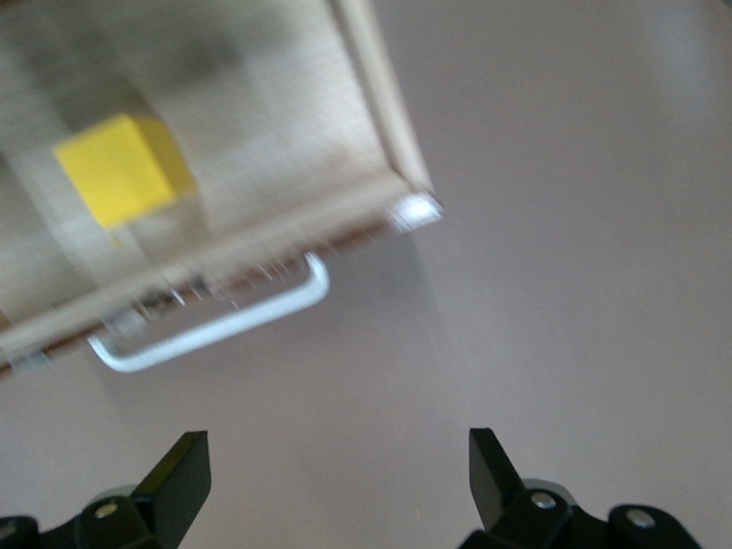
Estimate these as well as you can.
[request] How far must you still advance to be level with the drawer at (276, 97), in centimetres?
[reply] Around 14.3 cm
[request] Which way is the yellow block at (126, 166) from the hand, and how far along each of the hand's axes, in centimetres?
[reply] 12.4 cm left, 11.1 cm up, 9.7 cm forward
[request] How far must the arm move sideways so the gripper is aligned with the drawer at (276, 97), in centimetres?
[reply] 4.8 cm left
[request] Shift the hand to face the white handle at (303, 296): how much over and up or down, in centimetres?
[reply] 5.1 cm left, 0.7 cm up
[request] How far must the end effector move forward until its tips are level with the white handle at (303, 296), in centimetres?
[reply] Around 28.2 cm
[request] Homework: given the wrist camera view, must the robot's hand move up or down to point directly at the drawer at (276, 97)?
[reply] Up
